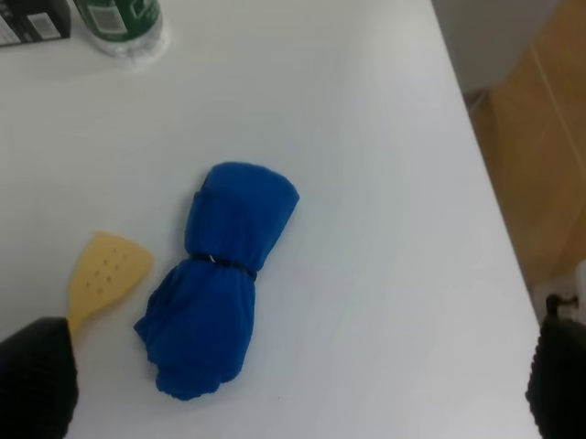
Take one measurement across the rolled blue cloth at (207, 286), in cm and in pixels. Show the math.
Real size ≈ 16.5 cm
Edges: (171, 395), (249, 164)
Size in pixels = sqrt((249 - 171)^2 + (395 - 164)^2) = 244 px
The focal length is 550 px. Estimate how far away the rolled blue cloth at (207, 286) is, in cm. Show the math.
Distance from the camera = focal length * real size / size in pixels = 550 * 16.5 / 244 = 37.2 cm
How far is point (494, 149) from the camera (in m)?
1.269
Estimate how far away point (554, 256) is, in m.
1.196
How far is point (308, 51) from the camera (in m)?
0.481
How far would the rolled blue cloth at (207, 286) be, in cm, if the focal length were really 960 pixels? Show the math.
Distance from the camera = focal length * real size / size in pixels = 960 * 16.5 / 244 = 64.9 cm
